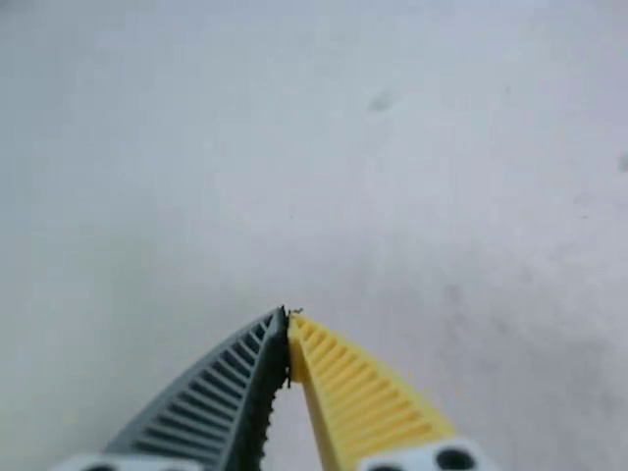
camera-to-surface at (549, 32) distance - 28.3 cm
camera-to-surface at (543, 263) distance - 19.7 cm
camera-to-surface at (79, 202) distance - 24.4 cm
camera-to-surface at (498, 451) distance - 15.8 cm
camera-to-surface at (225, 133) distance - 26.2 cm
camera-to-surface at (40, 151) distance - 27.0 cm
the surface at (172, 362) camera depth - 19.0 cm
